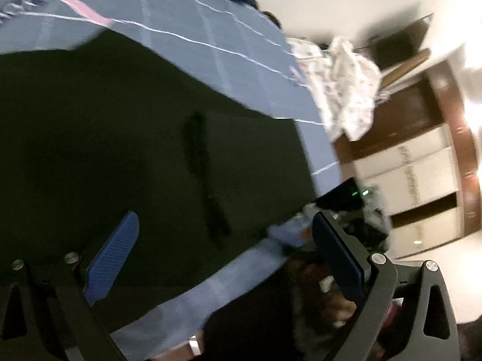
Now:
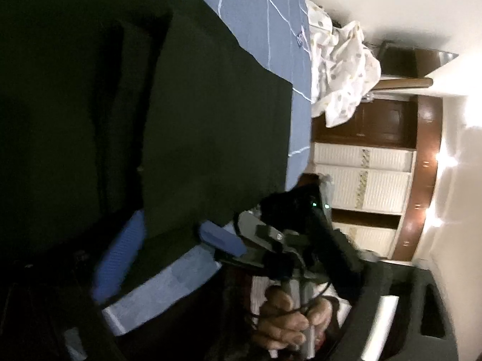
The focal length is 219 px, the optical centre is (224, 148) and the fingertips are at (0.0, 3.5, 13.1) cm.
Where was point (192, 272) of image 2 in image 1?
[262, 262]
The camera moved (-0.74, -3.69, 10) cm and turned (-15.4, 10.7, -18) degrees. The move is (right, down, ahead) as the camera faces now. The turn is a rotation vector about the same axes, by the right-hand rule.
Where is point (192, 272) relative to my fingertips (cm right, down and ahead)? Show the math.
Same point in image 1: (262, 262)
Lens distortion: significant, but it mostly cancels in the depth
Corrected for the turn = (262, 262) rotated by (15.4, -10.7, 18) degrees = (195, 195)
Shift in y = 195 - 272 = -77 px
Pixels from centre = 195 - 148 = 47 px
Depth = (focal length * move down - pixels from centre * move ahead) / shift = (219 * (-3.69) - 47 * 10) / (-77) = (-808.11 - 470) / (-77) = -1278.11 / (-77) = 16.6 cm
Right of the camera ~ -2.8 cm
Down from the camera ~ 10.7 cm
Offset = (right, down, depth) - fingertips = (-2.8, 10.7, 16.6) - (0.0, 3.5, 13.1) = (-2.8, 7.2, 3.5) cm
Between the fingers? no
